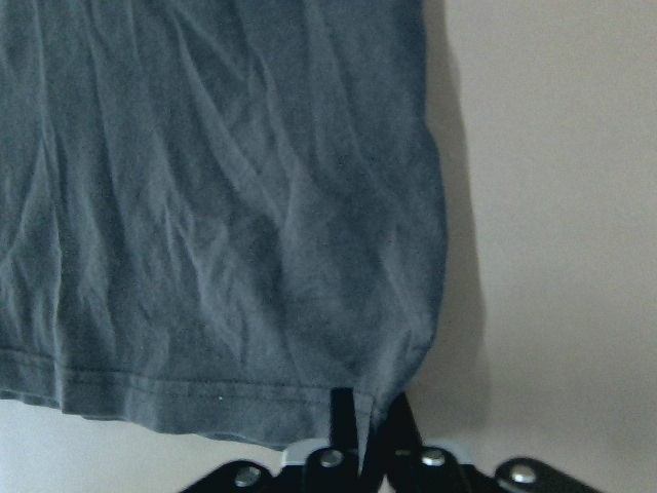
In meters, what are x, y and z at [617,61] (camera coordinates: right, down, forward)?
(0.073, -0.047, 0.120)

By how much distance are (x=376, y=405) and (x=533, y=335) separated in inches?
1.96

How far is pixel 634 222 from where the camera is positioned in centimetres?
12.3

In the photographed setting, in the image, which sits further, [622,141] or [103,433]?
[103,433]

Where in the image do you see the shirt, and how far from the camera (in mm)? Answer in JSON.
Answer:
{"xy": [226, 205], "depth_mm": 166}

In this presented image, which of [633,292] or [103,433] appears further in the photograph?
[103,433]

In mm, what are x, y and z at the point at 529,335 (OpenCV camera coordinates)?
(57, 26, 136)

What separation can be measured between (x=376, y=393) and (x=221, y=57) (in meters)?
0.12

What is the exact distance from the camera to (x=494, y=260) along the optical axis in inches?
5.38

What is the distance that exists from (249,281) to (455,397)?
7.7cm

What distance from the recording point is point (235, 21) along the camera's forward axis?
158 millimetres

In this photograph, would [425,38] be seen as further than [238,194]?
No

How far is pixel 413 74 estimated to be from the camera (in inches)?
5.44

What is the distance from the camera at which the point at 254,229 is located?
0.537ft

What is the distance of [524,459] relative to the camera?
0.10 metres

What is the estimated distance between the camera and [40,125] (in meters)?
0.19

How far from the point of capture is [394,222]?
0.15 metres

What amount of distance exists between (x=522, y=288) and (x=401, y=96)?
0.215ft
